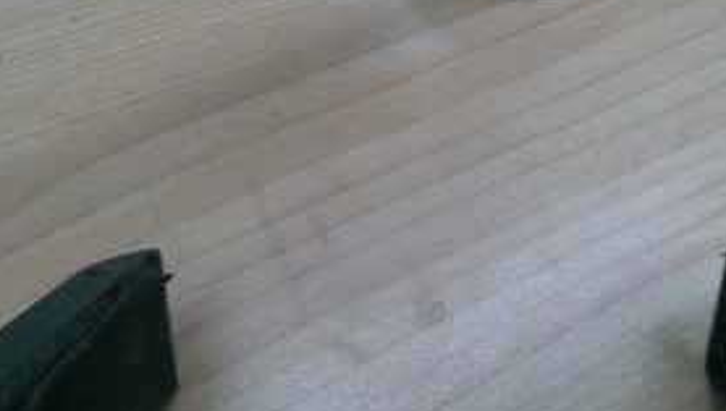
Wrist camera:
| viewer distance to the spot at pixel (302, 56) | 0.130 m |
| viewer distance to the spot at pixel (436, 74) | 0.126 m |
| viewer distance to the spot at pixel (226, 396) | 0.093 m |
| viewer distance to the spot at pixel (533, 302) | 0.099 m |
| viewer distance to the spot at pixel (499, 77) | 0.125 m |
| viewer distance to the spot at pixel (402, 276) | 0.103 m |
